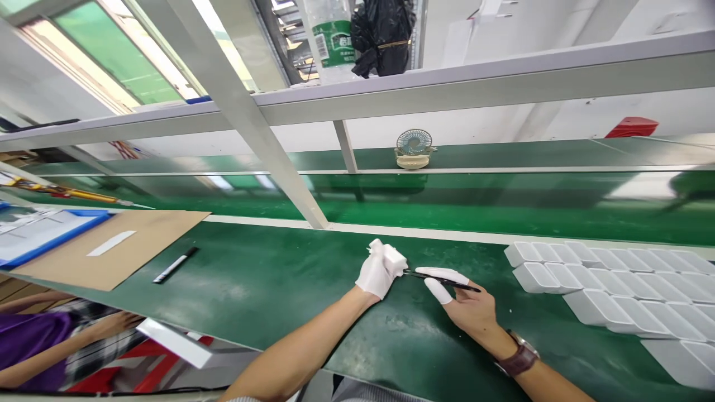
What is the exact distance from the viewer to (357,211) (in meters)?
0.655

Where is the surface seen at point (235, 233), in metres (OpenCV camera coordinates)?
(-0.446, 0.146, 0.623)

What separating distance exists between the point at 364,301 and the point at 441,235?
345 millimetres

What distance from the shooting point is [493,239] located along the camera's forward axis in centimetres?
48.5

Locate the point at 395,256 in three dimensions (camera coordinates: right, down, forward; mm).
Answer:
(73, 148, 364)

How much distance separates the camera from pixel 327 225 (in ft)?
1.928

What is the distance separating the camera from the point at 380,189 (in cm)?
101.4

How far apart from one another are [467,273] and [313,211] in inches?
17.29

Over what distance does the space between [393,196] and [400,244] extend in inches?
21.87

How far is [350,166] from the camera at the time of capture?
33.84 inches

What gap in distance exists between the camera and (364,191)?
1006mm

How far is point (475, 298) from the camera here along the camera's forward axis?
25.7 centimetres

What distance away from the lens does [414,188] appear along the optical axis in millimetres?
980

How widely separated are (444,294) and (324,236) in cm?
38.4

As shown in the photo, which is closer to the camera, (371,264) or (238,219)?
(371,264)

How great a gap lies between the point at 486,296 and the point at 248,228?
0.691 meters

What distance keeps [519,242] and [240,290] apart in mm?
702

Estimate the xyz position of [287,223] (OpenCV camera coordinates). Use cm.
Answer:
(-25.6, 9.5, 61.3)

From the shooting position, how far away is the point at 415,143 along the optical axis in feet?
2.546
